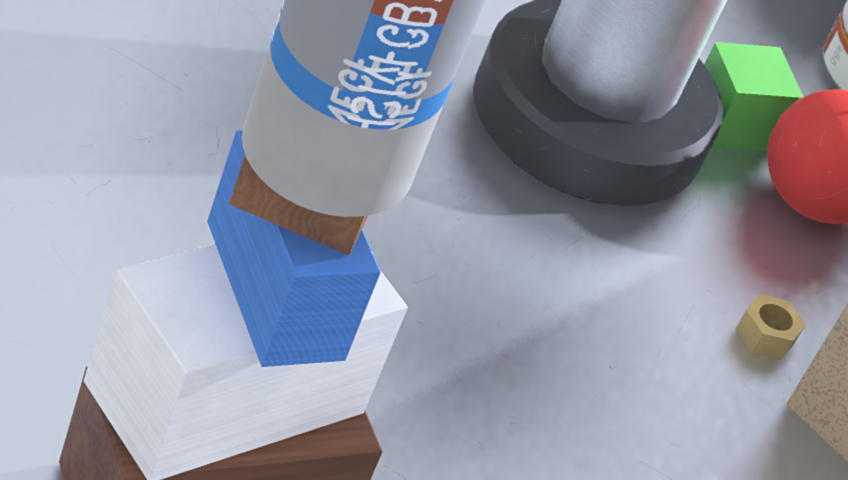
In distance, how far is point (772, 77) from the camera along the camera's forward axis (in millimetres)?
1150

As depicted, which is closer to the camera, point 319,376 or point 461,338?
point 319,376

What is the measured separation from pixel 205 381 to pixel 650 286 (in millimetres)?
329

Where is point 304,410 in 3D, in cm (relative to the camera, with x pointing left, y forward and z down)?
(4.4, 85.3, 6.3)

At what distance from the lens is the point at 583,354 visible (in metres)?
1.026

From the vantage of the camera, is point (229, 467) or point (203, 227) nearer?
point (229, 467)

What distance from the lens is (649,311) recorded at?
1059 millimetres

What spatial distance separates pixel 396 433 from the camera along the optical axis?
96.1 cm

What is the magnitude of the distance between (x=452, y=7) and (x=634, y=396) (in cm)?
35.5

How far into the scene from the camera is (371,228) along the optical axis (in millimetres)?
1044

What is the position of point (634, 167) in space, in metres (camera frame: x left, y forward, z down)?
(-0.099, 1.082, -0.034)

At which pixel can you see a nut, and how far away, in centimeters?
(774, 318), 107.2 centimeters

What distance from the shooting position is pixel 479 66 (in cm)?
113.1

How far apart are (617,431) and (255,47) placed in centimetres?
26.5

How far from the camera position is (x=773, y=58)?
116.2 cm

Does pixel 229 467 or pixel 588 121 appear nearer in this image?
pixel 229 467

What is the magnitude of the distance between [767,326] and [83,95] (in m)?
0.329

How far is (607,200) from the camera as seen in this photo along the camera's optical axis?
109.6 centimetres
